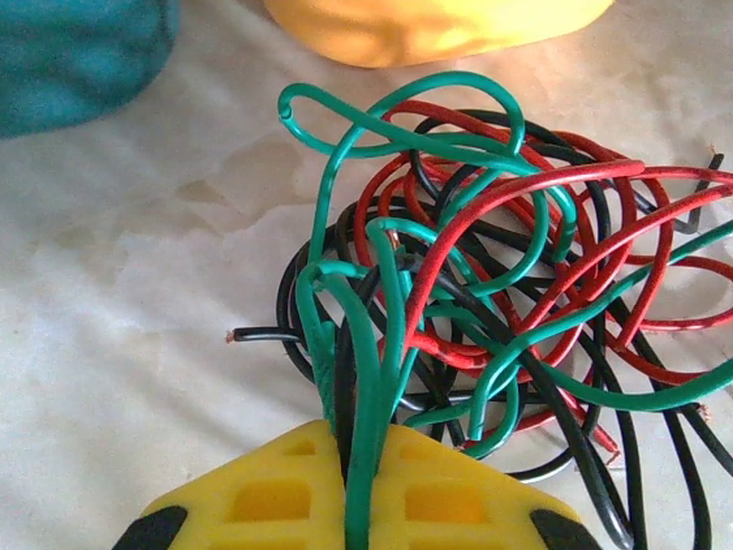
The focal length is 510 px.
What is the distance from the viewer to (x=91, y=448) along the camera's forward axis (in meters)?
0.13

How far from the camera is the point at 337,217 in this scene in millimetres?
159

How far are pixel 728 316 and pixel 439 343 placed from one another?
0.12 metres

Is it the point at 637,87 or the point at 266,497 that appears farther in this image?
the point at 637,87

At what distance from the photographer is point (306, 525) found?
61 mm

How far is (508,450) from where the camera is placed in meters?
0.14

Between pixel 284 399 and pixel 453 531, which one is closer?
pixel 453 531

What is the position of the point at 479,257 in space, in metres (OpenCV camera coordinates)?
(0.032, -0.005, 0.145)

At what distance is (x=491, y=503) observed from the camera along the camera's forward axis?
2.63 inches

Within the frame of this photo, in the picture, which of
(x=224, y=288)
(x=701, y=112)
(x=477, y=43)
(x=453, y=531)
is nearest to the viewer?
(x=453, y=531)

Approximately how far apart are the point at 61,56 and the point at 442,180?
10.7 centimetres

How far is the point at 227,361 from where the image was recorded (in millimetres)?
140

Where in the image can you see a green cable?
[389,369]

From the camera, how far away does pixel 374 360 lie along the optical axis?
2.82 inches

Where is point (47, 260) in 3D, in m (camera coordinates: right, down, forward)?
(-0.090, -0.004, 0.141)

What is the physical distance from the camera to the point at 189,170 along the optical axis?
15.7 cm

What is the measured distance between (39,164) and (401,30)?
11.8cm

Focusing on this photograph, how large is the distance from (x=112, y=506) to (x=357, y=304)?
92mm
